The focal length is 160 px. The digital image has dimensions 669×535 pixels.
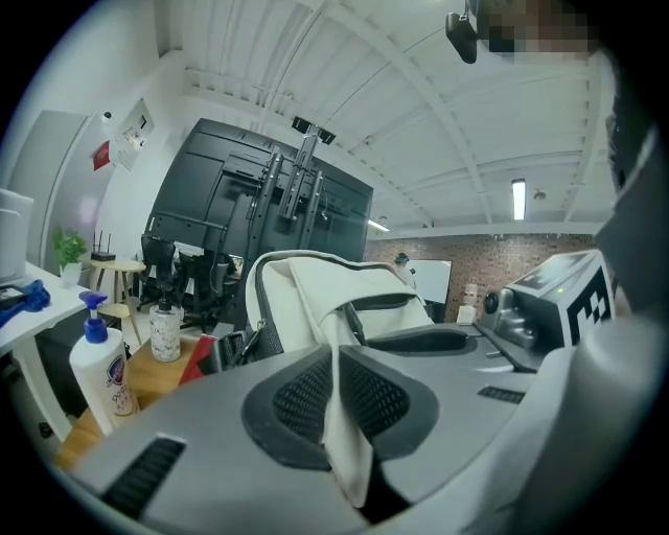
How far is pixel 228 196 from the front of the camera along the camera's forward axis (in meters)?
0.638

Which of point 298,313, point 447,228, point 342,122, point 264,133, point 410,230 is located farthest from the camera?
point 410,230

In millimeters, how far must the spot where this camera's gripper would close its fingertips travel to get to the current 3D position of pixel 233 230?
726

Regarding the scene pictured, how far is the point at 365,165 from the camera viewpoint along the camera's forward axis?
2460 millimetres

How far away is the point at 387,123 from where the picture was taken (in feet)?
5.022

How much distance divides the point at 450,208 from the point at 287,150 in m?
3.788

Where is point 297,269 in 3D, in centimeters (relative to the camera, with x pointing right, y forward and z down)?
(-4.7, 20.5, 0.5)

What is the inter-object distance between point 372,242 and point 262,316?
575.0 cm

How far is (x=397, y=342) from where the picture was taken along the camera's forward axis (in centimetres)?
14.0

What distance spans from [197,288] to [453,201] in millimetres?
4464

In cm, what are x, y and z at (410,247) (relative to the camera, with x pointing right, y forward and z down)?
(226.4, 435.1, -54.5)

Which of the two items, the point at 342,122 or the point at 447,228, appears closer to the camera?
the point at 342,122

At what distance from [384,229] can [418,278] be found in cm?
165.1

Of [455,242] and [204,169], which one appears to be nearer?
[204,169]

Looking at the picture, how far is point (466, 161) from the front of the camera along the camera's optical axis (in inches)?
59.00

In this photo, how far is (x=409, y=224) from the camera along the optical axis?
4.481 meters

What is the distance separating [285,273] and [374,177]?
118.58 inches

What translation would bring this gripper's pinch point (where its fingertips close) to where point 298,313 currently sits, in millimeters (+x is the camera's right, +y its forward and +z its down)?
(-43, 44, -4)

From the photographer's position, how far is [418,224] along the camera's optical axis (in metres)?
4.248

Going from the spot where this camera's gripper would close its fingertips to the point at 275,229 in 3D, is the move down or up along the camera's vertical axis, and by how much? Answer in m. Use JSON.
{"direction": "up", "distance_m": 0.228}

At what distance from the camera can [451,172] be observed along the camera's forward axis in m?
2.001

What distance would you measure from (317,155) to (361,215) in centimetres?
216.4

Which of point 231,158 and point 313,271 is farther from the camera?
point 231,158

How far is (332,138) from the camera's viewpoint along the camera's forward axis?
0.819m

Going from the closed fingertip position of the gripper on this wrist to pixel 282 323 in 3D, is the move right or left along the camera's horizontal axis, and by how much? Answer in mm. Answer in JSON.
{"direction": "left", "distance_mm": 56}

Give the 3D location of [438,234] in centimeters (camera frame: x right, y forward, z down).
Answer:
(278.8, 369.6, -82.4)

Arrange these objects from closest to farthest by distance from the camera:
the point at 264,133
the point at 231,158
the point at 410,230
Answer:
the point at 231,158
the point at 264,133
the point at 410,230
